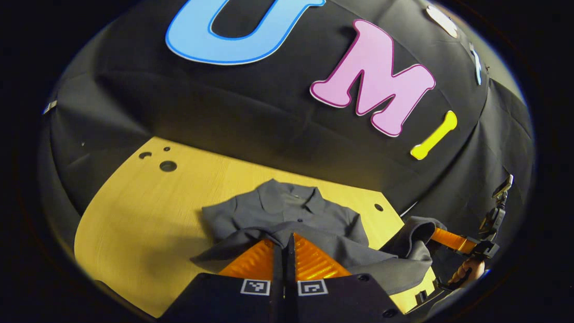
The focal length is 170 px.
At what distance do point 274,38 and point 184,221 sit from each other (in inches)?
18.58

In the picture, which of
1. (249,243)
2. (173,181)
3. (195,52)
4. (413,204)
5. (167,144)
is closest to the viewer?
(249,243)

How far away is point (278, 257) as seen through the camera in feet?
0.32

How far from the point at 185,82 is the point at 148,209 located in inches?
13.46

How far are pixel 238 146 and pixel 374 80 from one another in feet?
1.46

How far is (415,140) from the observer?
1.579ft

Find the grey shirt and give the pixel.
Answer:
(286, 217)

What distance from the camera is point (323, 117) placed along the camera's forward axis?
42.7 centimetres

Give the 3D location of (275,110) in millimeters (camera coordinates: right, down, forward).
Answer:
(-29, -147, 403)

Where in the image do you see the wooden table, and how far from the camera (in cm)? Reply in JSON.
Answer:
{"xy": [151, 222], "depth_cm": 24.0}

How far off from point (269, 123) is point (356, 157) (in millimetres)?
334

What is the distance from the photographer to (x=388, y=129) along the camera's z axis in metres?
0.45

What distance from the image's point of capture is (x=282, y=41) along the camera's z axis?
25.5 centimetres

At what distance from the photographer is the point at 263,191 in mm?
476

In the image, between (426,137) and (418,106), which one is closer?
(418,106)

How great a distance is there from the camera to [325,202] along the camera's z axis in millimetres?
522

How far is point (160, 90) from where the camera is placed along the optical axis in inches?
11.58

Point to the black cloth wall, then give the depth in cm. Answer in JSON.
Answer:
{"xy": [213, 107], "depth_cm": 37.2}

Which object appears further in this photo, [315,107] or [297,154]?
[297,154]

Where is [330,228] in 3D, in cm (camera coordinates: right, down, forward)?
(12.6, 21.5, 42.9)
